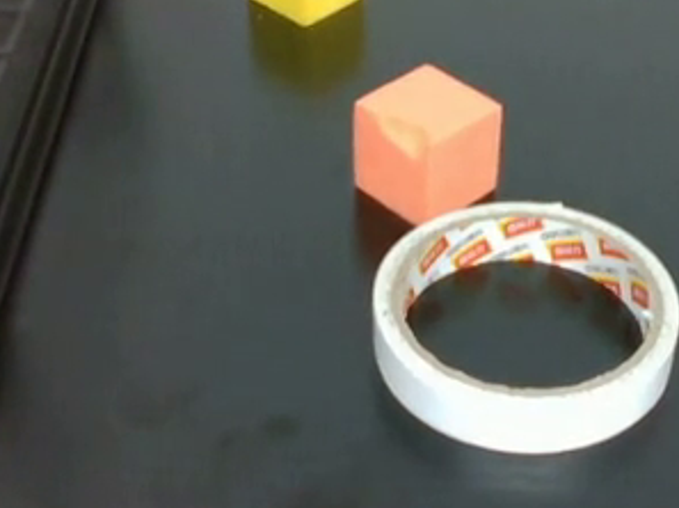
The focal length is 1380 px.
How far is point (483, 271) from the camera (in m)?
0.451
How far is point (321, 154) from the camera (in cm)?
49.7
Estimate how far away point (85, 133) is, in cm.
49.8
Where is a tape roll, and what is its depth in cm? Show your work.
Pixel: (492, 415)
Opposite edges: (373, 327), (677, 327)
Apparent span = 677 - 373 = 304 px
Physical span ~ 8.9 cm
Depth = focal length * physical span / apparent span = 1380 * 8.9 / 304 = 40.4 cm
